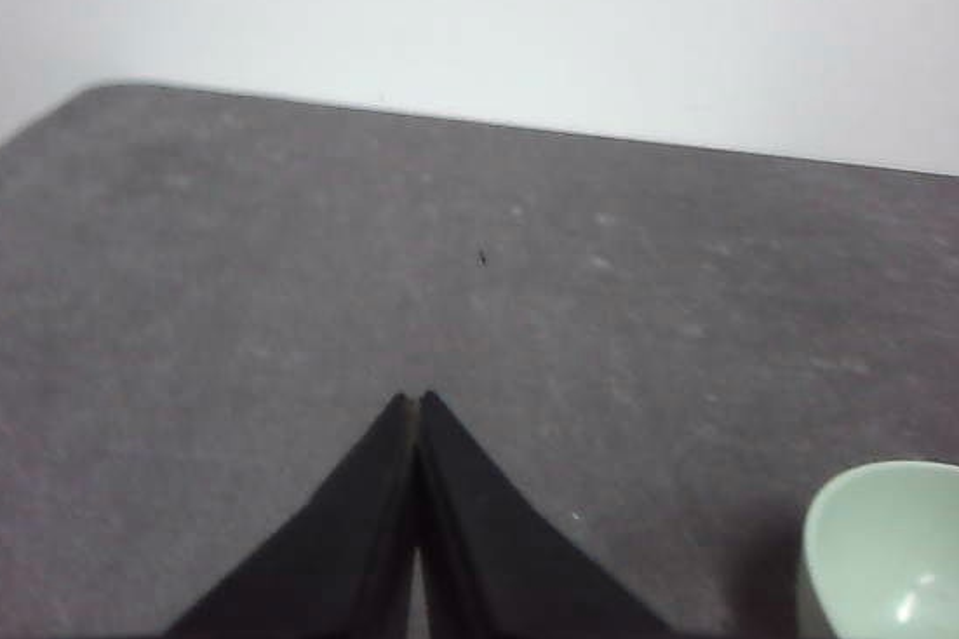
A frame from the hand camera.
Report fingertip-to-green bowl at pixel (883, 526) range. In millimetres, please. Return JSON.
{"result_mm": 240}
